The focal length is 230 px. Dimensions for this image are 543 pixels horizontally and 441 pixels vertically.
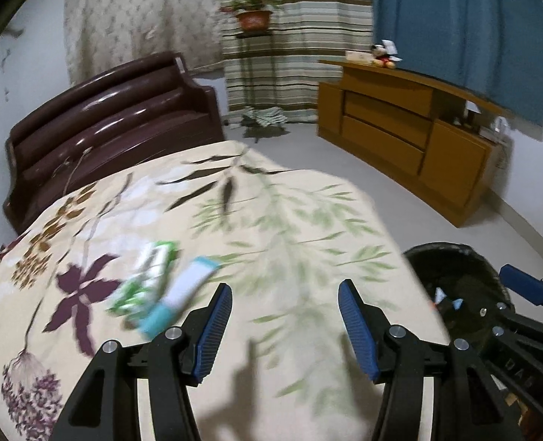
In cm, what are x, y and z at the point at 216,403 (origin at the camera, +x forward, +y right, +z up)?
(11.0, -3.8, -11.5)

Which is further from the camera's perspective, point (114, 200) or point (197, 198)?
point (114, 200)

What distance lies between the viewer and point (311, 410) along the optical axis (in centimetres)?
10.3

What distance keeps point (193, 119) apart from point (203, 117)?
0.284ft

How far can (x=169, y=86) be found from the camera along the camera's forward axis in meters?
1.733

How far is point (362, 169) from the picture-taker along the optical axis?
142.8cm

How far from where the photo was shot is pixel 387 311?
0.144 metres

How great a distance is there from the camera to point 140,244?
8.70 inches

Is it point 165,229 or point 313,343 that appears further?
point 165,229

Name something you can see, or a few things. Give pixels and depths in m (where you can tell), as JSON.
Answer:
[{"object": "plush toy", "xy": [382, 55], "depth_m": 1.073}, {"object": "wooden sideboard", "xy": [402, 128], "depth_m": 1.074}, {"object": "dark brown leather sofa", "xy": [108, 108], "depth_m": 1.444}, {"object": "potted plant", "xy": [253, 17]}, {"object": "floral-printed cloth", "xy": [244, 240], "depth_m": 0.216}]

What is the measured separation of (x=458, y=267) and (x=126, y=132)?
213.3 centimetres

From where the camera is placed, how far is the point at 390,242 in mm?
197

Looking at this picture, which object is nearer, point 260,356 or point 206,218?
point 260,356

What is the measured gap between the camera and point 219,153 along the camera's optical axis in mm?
401

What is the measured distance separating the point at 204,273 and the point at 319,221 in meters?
0.119

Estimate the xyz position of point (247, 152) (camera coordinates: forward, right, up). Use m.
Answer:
(0.426, -0.047, 0.130)

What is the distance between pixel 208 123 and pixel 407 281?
5.888 ft

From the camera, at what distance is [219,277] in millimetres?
186
